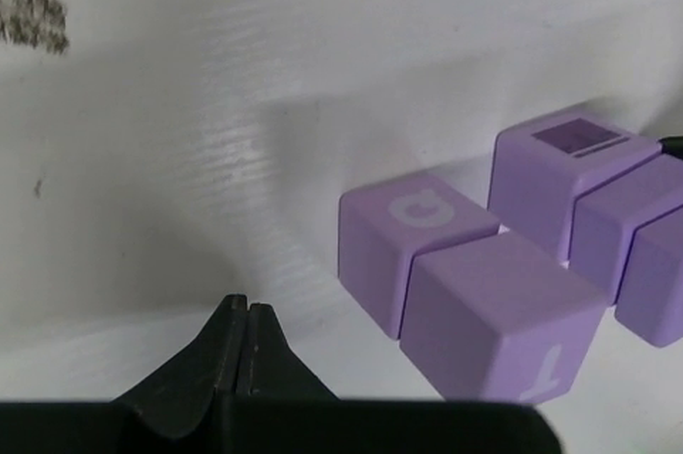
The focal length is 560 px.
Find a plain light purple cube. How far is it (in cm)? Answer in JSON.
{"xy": [665, 183], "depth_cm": 13.7}
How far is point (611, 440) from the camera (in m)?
0.333
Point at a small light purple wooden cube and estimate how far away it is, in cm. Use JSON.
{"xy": [406, 216], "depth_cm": 14.0}
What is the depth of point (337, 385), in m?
0.194
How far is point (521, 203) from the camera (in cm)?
16.0
